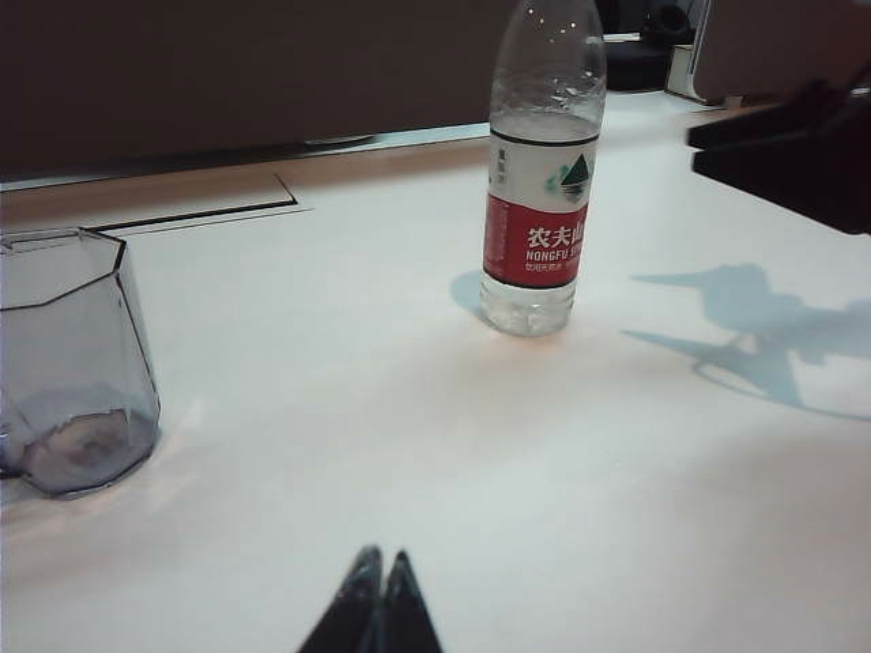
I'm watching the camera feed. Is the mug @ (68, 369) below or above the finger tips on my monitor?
In the picture, the mug @ (68, 369) is above the finger tips.
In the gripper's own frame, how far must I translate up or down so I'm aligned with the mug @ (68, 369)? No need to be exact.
Move the gripper 6 cm down.
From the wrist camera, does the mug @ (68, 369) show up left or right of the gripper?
Left!
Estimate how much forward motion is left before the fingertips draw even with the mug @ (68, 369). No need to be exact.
It's 15 cm.
